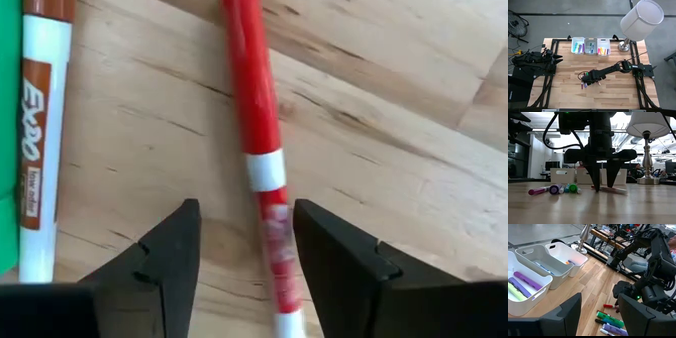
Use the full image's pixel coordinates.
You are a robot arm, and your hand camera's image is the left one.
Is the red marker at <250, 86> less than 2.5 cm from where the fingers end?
No
